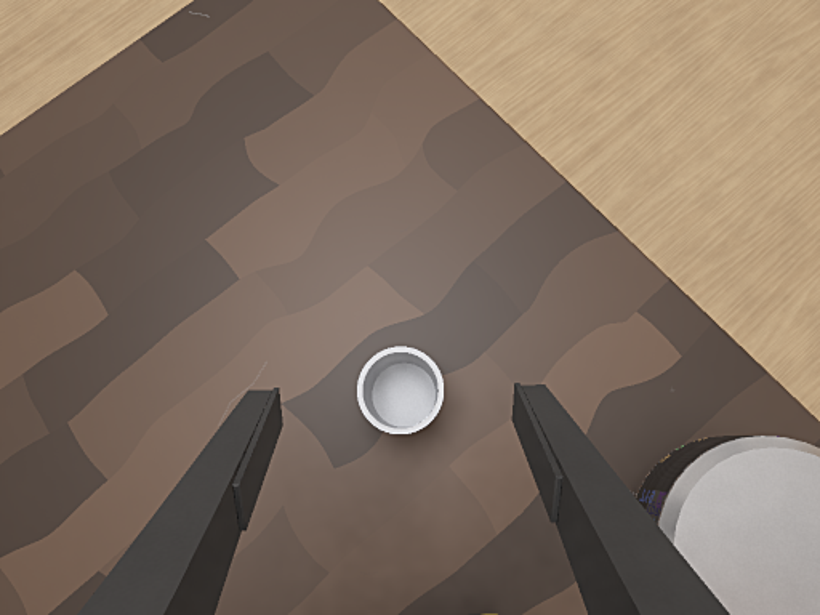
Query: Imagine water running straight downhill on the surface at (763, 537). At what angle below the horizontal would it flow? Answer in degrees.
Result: Around 0 deg
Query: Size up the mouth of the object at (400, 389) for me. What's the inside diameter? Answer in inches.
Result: Around 1.1 inches
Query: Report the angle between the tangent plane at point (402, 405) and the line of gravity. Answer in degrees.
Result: Around 90 deg
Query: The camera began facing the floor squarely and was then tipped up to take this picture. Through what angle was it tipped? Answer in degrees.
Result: Around 14 deg
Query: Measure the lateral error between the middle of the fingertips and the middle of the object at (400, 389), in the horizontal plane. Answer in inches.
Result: Around 0.3 inches
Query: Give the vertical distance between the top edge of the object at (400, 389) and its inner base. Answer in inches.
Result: Around 0.9 inches
